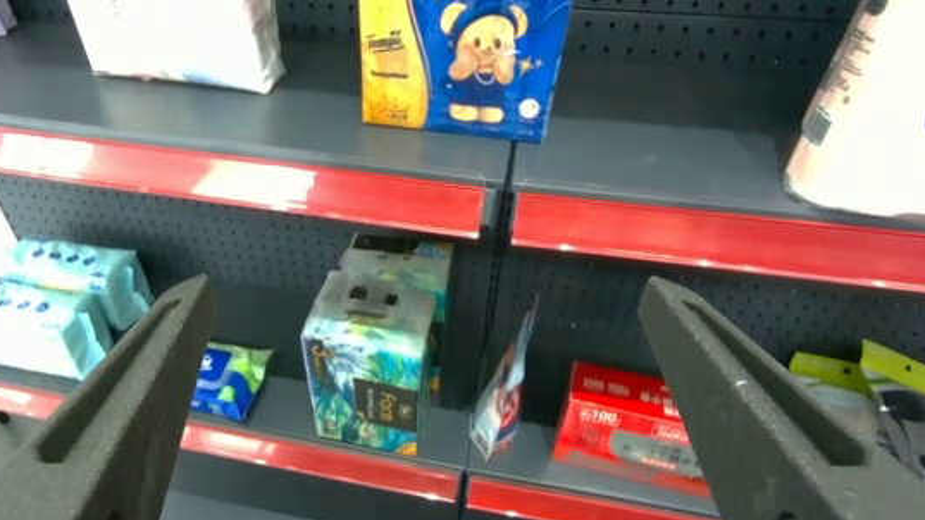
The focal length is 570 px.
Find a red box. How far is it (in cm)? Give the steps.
Location: (620, 427)
Edge pixels: (629, 471), (651, 377)
Size in the image = √((651 − 629)² + (471 − 377)²) = 97 px
Actual size ≈ 11.7 cm
Depth = focal length × actual size ÷ size in the image = 570 × 11.7 ÷ 97 = 68.8 cm
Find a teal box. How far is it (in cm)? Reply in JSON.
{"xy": [367, 324], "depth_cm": 61.5}
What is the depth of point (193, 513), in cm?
102.9
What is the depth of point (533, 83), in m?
0.456
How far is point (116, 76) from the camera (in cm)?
59.2
